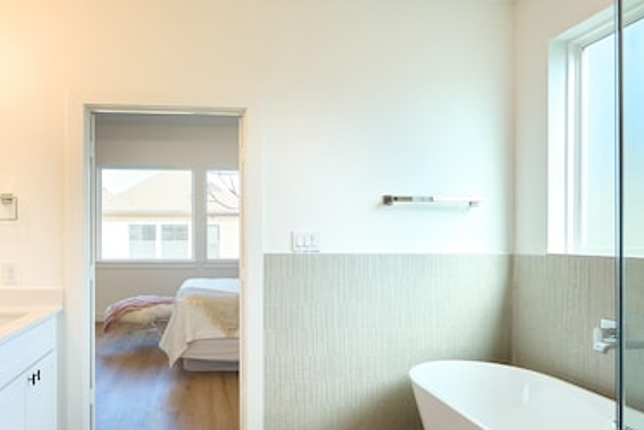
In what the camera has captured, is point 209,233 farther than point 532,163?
Yes

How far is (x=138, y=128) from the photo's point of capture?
5.21m

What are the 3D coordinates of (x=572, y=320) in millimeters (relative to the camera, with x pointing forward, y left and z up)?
(2312, -1204, -549)

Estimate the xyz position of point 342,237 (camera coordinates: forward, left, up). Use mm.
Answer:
(2360, -78, -138)

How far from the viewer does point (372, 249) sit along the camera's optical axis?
241 cm

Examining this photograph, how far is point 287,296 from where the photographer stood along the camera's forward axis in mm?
2233

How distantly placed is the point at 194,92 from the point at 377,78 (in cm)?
106

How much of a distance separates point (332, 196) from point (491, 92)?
1.14m

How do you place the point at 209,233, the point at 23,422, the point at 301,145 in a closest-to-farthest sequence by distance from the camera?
the point at 23,422, the point at 301,145, the point at 209,233

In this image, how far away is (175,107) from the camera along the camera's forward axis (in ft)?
6.95

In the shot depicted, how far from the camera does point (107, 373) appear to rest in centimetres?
316

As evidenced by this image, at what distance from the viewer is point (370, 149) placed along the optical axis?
244 centimetres

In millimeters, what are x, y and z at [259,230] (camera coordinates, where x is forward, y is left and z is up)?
(2195, 376, -93)

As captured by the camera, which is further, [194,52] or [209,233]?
[209,233]

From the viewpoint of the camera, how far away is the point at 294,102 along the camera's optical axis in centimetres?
232

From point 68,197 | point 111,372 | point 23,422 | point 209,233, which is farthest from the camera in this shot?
point 209,233

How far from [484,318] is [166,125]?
4553 mm

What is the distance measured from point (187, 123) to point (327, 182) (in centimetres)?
375

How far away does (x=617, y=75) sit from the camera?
124cm

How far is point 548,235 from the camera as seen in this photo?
249cm

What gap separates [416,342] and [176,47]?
216 centimetres

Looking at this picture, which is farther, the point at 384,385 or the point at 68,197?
the point at 384,385

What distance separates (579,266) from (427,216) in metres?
0.74
